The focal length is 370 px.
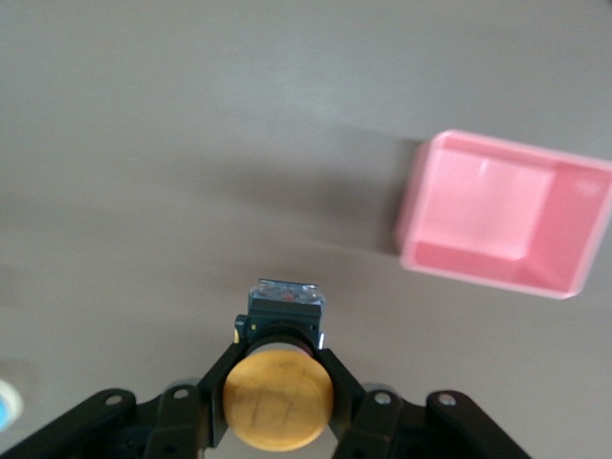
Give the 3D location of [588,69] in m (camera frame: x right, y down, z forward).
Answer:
(0.245, -0.142, 0.321)

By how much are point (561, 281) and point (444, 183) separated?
0.129 metres

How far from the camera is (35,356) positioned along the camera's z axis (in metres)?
0.393

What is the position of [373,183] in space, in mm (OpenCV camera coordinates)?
(61, -45, 346)

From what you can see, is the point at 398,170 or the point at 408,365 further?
the point at 408,365

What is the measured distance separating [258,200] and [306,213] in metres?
0.047

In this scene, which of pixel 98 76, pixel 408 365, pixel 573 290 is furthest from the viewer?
pixel 408 365

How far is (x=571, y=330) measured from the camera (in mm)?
381

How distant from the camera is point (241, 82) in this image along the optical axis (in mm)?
326

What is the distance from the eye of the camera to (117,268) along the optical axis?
1.207ft

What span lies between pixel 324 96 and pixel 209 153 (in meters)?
0.116

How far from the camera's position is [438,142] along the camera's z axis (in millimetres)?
273

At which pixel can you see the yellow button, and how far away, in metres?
[277,399], 0.121 metres

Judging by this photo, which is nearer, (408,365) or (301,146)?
(301,146)

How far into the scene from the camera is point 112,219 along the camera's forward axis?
0.356m

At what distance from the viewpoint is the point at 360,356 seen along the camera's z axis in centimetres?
39.0

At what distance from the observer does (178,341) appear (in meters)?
0.387

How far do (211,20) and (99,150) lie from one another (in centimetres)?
15.5
